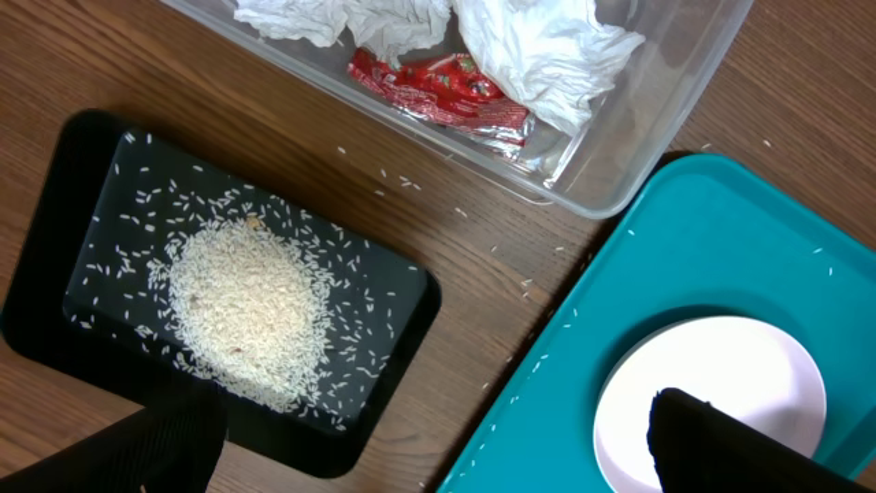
> Which border of the frame, right or left, lies nearest the teal tray @ column 719, row 248?
Right
> To centre the small plate @ column 726, row 358 in the next shot, should the wrist yaw right or left?
Right
